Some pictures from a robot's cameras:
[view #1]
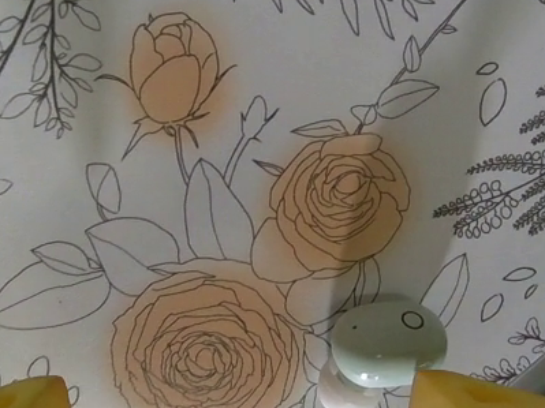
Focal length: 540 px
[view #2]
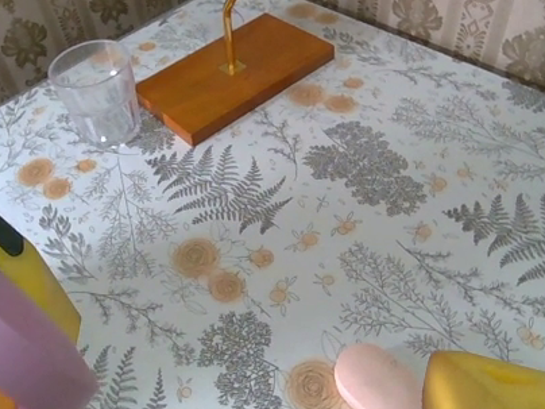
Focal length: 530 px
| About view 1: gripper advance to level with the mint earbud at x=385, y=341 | 0.6 cm |
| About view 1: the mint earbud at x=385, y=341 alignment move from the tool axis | 2.6 cm to the right; 0.8 cm up |
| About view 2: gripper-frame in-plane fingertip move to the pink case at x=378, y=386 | 10.6 cm to the right; 19.0 cm down |
